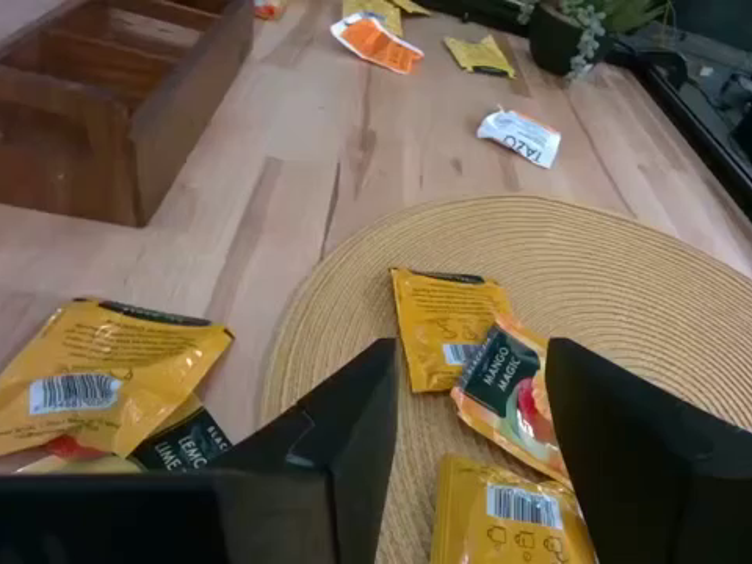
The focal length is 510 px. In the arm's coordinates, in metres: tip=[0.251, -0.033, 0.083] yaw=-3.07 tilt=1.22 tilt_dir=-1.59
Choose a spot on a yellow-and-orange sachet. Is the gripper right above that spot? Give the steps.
Yellow-and-orange sachet: at (500, 376)
Going straight down, the gripper lands at: (394, 543)
Offset right in the picture ≈ 0.039 m
Offset up in the picture ≈ 0.067 m
Picture right, in the arm's axes = (cos(yaw), sin(yaw)) = (cos(-3.07), sin(-3.07)) = (-0.997, -0.072)
Picture up, in the arm's axes = (-sin(yaw), cos(yaw)) = (0.072, -0.997)
Move = offset right · picture right + offset up · picture up = 0.039 · (-0.997, -0.072) + 0.067 · (0.072, -0.997) = (-0.034, -0.070) m
Target = tip + move = (0.251, -0.033) + (-0.034, -0.070) = (0.217, -0.103) m
Length of the move = √((-0.034)² + (-0.070)²) = 0.078 m
Lined up (within 0.02 m)? 0.078 ≥ 0.02, so no
